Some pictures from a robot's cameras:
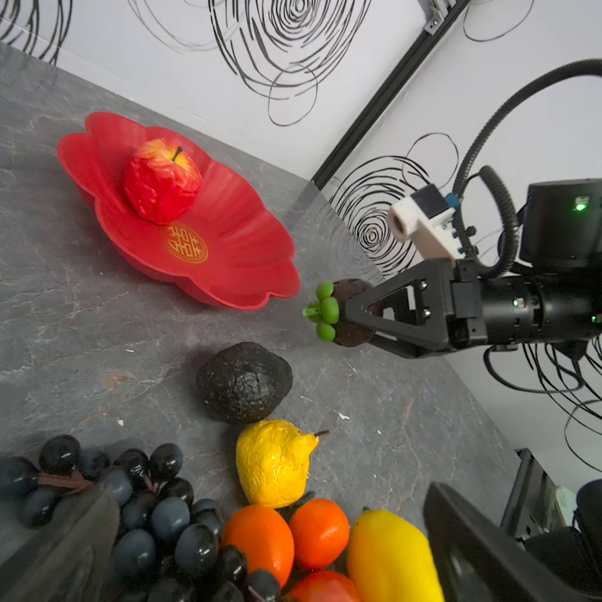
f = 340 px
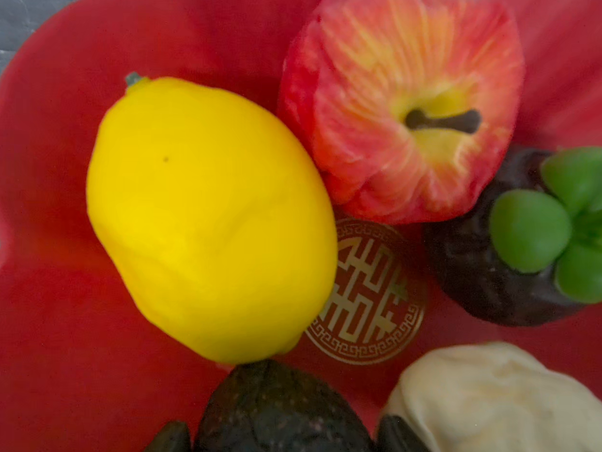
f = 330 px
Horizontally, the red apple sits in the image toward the right.
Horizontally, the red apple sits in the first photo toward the left.
